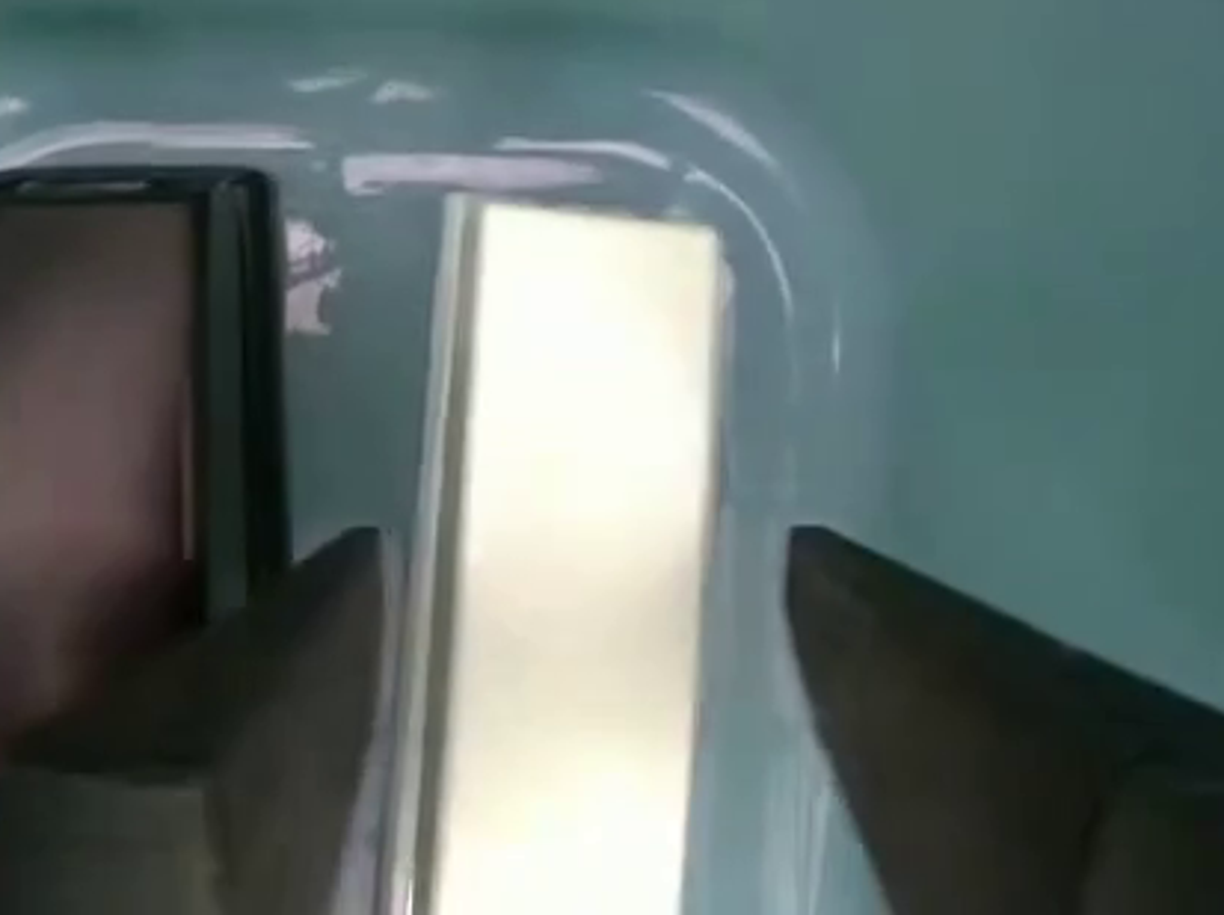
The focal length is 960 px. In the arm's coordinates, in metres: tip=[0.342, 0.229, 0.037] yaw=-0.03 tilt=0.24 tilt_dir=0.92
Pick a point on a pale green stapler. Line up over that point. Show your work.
Pale green stapler: pixel (573, 561)
Where the gripper would land: (579, 558)
Offset right in the picture ≈ -0.002 m
Offset up in the picture ≈ 0.003 m
Picture right, in the arm's axes = (cos(yaw), sin(yaw)) = (cos(-0.03), sin(-0.03)) = (1.000, -0.030)
Picture up, in the arm's axes = (-sin(yaw), cos(yaw)) = (0.030, 1.000)
Move = offset right * picture right + offset up * picture up = -0.002 * (1.000, -0.030) + 0.003 * (0.030, 1.000) = (-0.002, 0.003) m
Goal = tip + move = (0.342, 0.229) + (-0.002, 0.003) = (0.340, 0.232) m
Length of the move = sqrt((-0.002)^2 + 0.003^2) = 0.004 m
Lined up already (within 0.02 m)? 0.004 < 0.02, so yes
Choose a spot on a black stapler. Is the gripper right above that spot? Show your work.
Black stapler: pixel (72, 454)
Where the gripper would land: (579, 558)
Offset right in the picture ≈ -0.052 m
Offset up in the picture ≈ 0.014 m
Picture right, in the arm's axes = (cos(yaw), sin(yaw)) = (cos(-0.03), sin(-0.03)) = (1.000, -0.030)
Picture up, in the arm's axes = (-sin(yaw), cos(yaw)) = (0.030, 1.000)
Move = offset right * picture right + offset up * picture up = -0.052 * (1.000, -0.030) + 0.014 * (0.030, 1.000) = (-0.052, 0.016) m
Goal = tip + move = (0.342, 0.229) + (-0.052, 0.016) = (0.290, 0.245) m
Length of the move = sqrt((-0.052)^2 + 0.016^2) = 0.054 m
Lined up (within 0.02 m)? 0.054 >= 0.02, so no
